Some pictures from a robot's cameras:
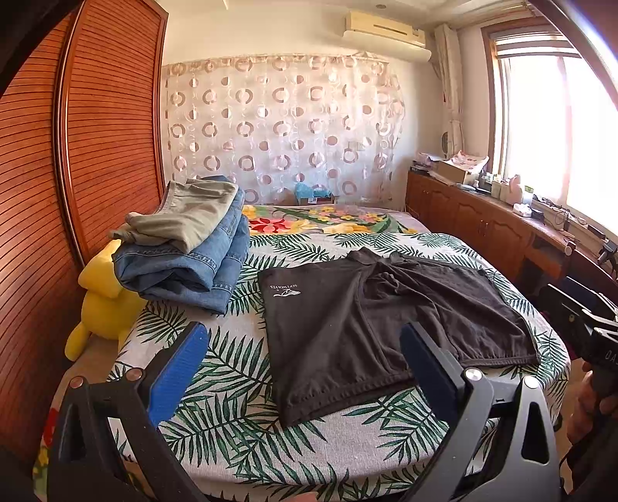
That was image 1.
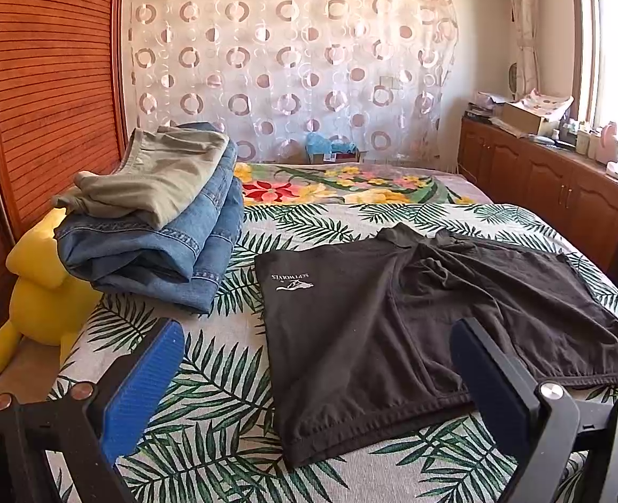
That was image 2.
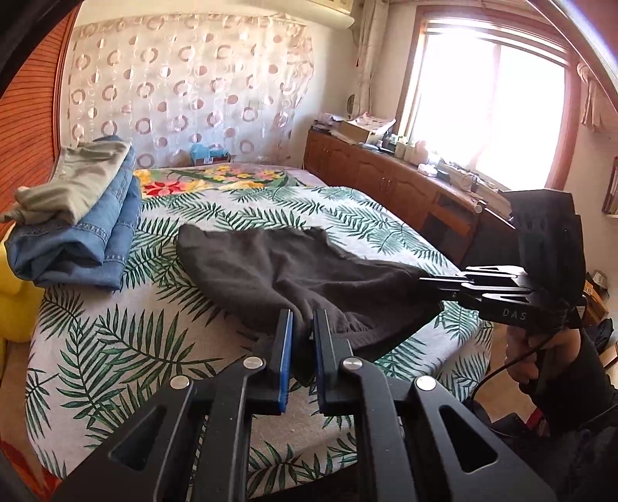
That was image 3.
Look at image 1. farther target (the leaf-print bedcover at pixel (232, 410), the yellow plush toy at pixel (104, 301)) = the yellow plush toy
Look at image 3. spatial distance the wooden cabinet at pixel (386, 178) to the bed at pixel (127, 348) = 1.650 m
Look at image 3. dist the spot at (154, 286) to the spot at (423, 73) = 2.222 m
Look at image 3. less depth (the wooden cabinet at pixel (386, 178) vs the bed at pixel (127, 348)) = the bed
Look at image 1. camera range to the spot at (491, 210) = 1.148 m
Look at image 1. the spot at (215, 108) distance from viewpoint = 1.641 m
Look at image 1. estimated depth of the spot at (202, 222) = 0.302 m
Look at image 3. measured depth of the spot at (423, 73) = 1.330 m
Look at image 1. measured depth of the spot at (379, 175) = 2.039 m
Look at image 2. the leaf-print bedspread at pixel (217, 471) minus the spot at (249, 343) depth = -0.101 m
